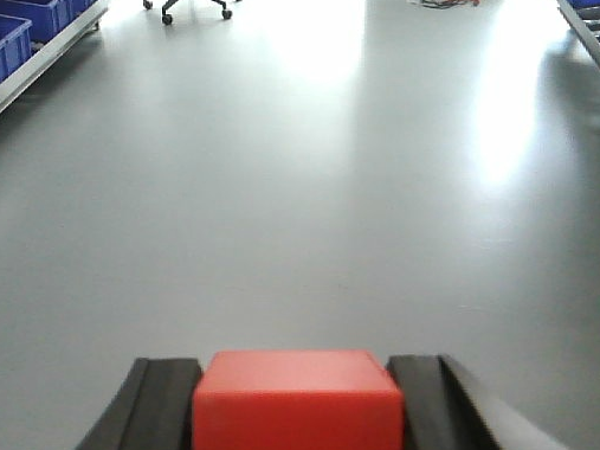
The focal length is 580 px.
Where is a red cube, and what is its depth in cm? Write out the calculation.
Position in the image: (297, 429)
Edge pixels: (193, 445), (401, 445)
Apparent size = 401 - 193 = 208 px
Real size ≈ 3.3 cm
Depth = focal length · real size / apparent size = 580 · 3.3 / 208 = 9.2 cm
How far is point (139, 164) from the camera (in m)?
2.205
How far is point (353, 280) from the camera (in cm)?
165.1
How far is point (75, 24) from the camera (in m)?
2.818
